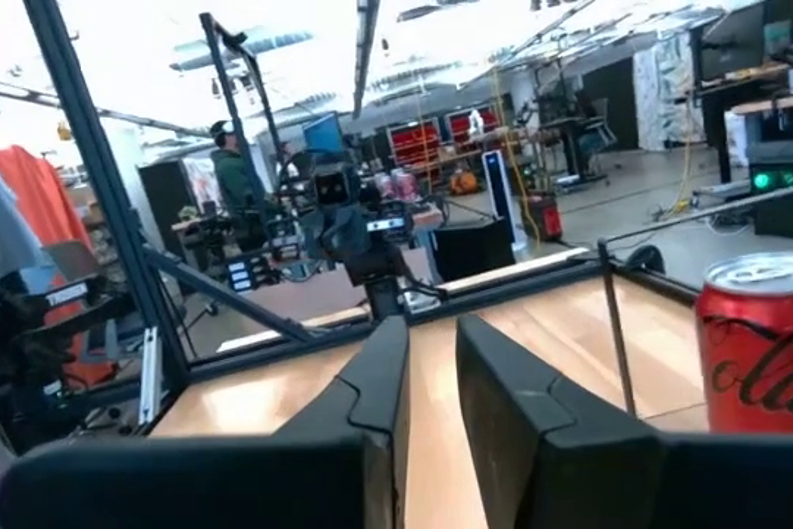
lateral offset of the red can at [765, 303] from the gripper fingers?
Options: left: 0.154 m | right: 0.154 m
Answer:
right: 0.154 m
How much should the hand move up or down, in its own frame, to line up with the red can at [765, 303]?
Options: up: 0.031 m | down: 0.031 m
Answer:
down: 0.031 m
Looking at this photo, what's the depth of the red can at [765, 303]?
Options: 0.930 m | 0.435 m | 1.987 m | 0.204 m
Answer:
0.204 m
